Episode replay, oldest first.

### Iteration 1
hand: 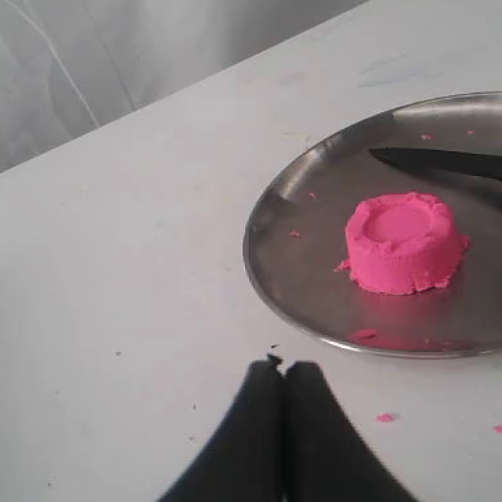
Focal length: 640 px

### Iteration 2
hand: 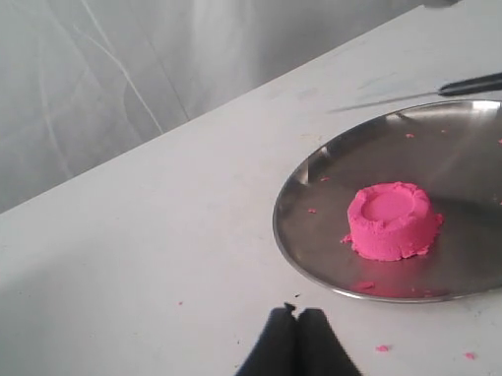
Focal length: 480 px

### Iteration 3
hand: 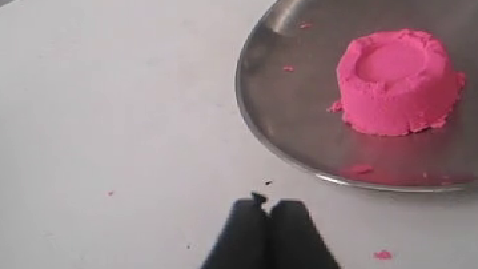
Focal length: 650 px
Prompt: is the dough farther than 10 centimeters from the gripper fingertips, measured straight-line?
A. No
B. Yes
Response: B

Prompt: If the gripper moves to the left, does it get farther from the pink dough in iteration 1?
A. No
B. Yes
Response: B

